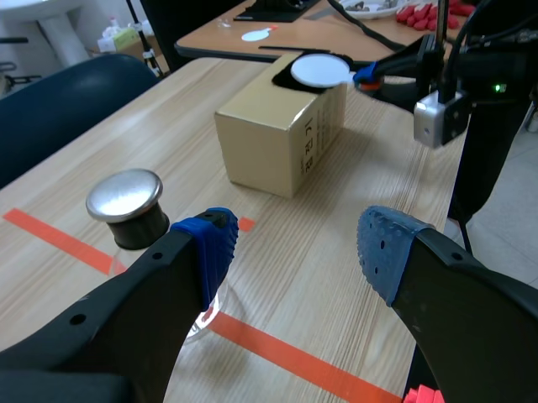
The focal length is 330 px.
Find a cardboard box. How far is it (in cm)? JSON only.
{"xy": [281, 134], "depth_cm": 34.8}
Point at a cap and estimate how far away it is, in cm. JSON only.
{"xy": [127, 194], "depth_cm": 21.4}
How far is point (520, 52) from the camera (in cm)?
27.8
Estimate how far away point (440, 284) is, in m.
0.093
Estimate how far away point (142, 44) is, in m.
1.840
